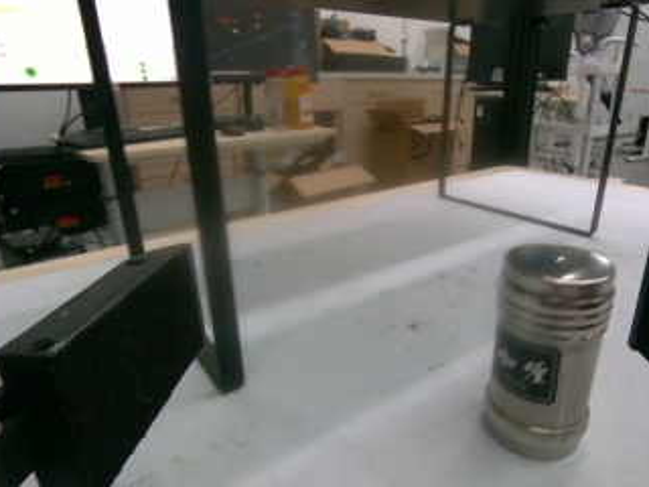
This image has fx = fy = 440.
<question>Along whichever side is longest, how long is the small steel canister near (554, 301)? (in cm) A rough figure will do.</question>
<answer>approx. 8 centimeters</answer>
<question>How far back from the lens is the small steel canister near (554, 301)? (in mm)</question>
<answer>approx. 154 millimeters</answer>
